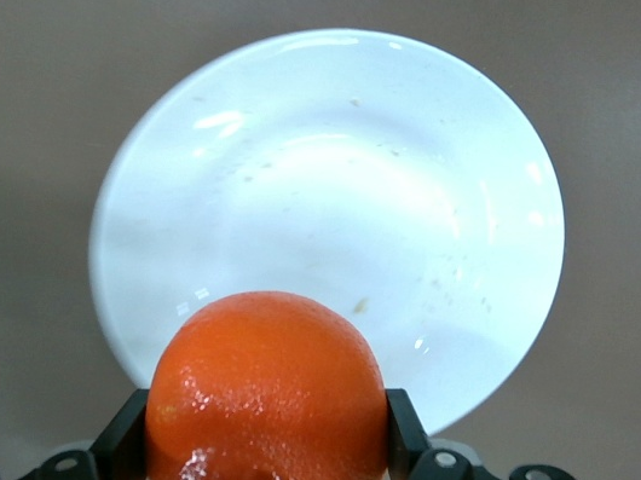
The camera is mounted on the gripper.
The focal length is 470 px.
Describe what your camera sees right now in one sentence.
A shiny orange fruit is between the black fingers of my gripper, in front of a round white plate on a grey-brown surface.
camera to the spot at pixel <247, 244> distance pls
9.2 in
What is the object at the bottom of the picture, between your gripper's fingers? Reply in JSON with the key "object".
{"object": "orange"}
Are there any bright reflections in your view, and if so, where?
Yes, on the plate and the fruit.
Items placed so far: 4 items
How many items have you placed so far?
I have placed 4 items so far.
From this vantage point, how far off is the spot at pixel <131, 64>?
8.2 in
